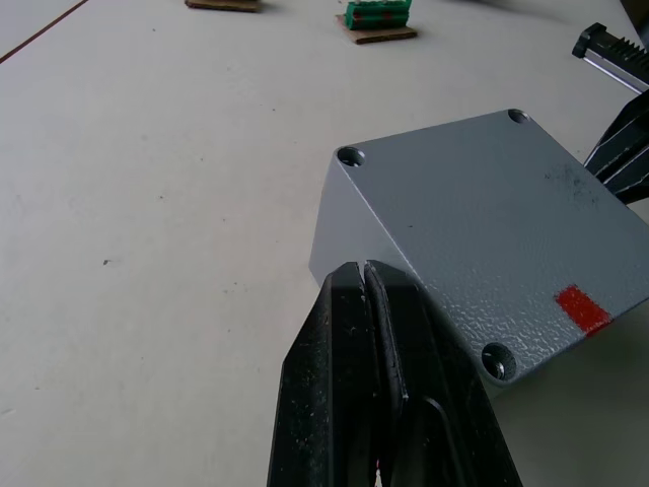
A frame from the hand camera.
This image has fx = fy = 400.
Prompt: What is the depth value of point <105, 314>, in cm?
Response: 13.1 cm

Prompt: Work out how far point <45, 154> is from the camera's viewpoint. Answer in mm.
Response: 164 mm

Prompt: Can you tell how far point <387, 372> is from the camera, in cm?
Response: 6.4 cm

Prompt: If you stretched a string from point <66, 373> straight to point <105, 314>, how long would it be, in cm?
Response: 2.1 cm

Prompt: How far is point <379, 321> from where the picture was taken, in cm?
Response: 7.7 cm

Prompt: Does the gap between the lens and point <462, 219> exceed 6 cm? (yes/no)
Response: yes

